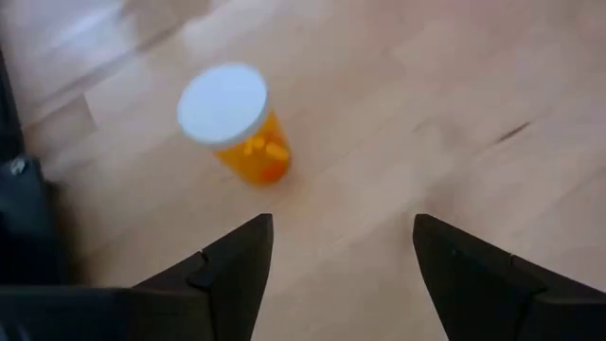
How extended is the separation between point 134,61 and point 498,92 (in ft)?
0.986

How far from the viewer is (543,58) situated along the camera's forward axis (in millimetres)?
233

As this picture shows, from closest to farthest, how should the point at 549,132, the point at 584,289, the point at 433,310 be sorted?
the point at 584,289
the point at 433,310
the point at 549,132

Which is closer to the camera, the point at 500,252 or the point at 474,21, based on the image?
the point at 500,252

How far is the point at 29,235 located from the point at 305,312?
18.1 centimetres

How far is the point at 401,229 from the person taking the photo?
0.192 m

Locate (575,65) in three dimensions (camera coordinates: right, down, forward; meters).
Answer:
(0.202, -0.081, 0.228)

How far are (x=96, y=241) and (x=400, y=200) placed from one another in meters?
0.206

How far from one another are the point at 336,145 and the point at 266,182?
56 millimetres

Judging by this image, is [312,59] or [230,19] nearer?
[312,59]

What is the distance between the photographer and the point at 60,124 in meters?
0.248

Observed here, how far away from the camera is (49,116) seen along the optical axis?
0.252 metres

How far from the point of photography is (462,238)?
0.269 feet

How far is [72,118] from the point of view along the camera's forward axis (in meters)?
0.249

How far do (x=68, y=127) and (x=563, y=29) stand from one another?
0.406m

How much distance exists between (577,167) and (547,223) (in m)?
0.046

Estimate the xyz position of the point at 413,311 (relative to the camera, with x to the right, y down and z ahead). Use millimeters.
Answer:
(61, 78, 173)

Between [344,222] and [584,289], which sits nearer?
[584,289]

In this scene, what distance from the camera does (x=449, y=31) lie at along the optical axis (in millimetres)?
252

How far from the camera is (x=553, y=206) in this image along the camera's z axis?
0.189 m

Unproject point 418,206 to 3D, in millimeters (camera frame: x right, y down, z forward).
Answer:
(73, 22, 197)

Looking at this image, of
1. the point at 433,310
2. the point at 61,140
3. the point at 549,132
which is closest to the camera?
the point at 433,310

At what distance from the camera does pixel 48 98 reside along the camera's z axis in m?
0.261
